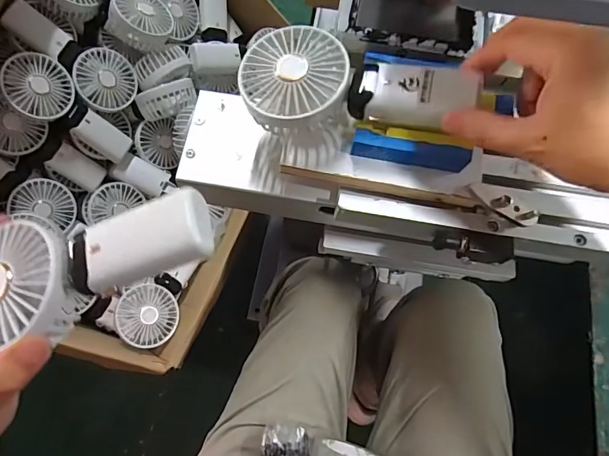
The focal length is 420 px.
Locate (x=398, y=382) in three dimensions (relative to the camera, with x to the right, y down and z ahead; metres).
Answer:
(0.111, 0.187, 0.516)

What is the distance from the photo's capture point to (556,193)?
38.5cm

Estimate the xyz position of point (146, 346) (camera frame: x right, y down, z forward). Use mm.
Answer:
(-224, 168, 575)

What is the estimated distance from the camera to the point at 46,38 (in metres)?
0.551

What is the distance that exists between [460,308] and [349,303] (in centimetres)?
13.1

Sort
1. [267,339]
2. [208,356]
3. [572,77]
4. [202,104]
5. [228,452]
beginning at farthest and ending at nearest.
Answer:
[208,356] → [267,339] → [228,452] → [202,104] → [572,77]

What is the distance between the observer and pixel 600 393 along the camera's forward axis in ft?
1.818

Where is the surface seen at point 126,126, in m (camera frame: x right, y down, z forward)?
(-0.292, -0.166, 0.665)

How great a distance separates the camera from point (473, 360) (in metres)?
0.479

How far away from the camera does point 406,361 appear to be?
513 millimetres

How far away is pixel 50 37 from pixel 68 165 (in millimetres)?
178

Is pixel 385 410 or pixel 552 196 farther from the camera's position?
pixel 385 410

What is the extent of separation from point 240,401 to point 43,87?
19.44 inches

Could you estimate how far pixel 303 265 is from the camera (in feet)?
2.029

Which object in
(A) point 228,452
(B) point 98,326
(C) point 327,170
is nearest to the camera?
(C) point 327,170

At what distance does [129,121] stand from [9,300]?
0.471 m

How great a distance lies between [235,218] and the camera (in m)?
0.654

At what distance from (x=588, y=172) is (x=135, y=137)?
0.585m

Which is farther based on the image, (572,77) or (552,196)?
(552,196)

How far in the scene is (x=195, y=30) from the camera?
2.271 ft

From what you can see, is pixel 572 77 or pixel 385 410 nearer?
pixel 572 77

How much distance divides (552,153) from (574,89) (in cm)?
3.8

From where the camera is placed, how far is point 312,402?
507 mm
